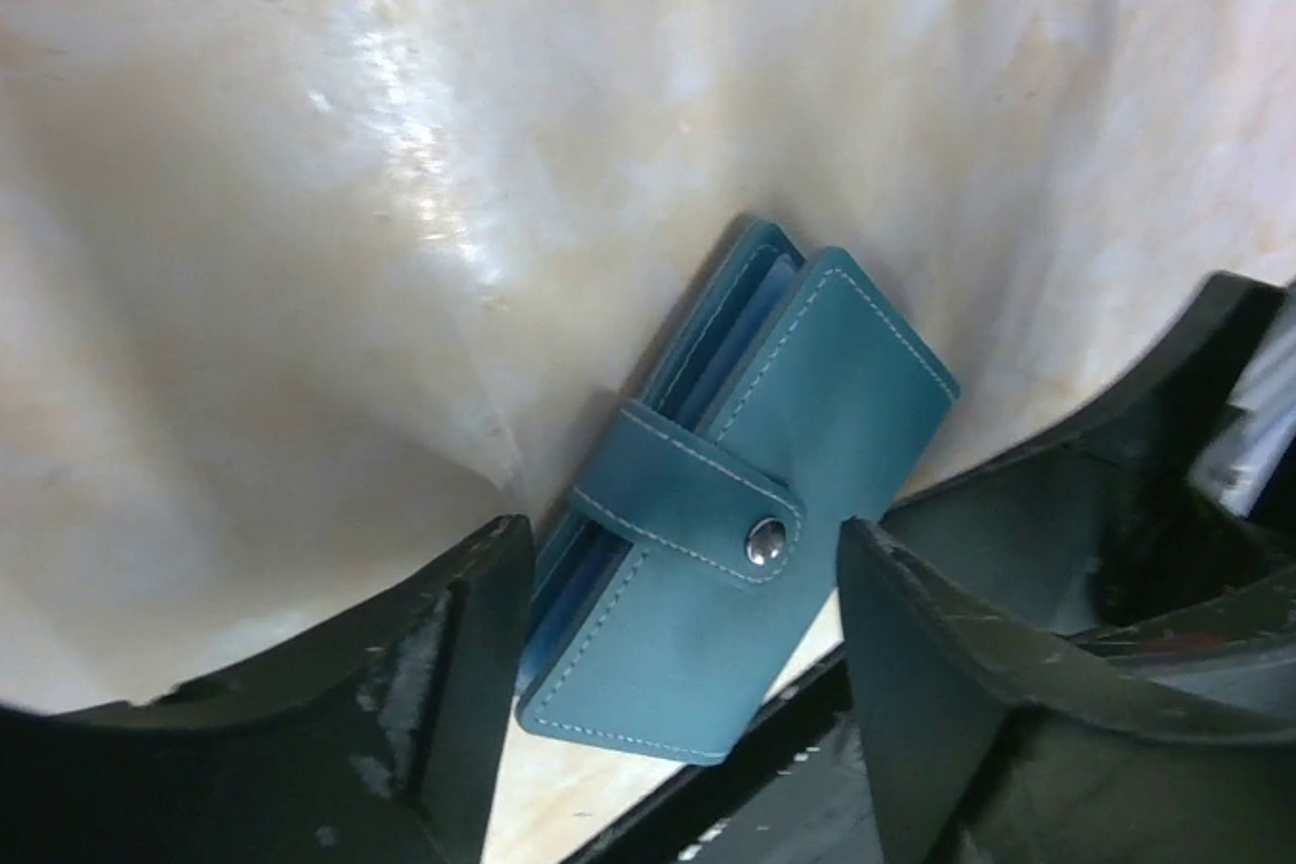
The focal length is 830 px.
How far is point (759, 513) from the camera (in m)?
0.16
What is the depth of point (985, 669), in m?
0.08
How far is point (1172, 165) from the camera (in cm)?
25.2
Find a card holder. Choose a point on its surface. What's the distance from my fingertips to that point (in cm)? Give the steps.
Where the fingertips would meet: at (675, 541), depth ~ 14.9 cm
Card holder: at (765, 442), depth ~ 15.8 cm
Forward = object depth - fingertip depth = 15.8 - 14.9 = 0.9 cm
Right of the fingertips ~ 1.7 cm
Down from the fingertips ~ -1.8 cm
Total distance = sqrt(forward**2 + right**2 + down**2) = sqrt(0.9**2 + 1.7**2 + (-1.8)**2) = 2.6 cm
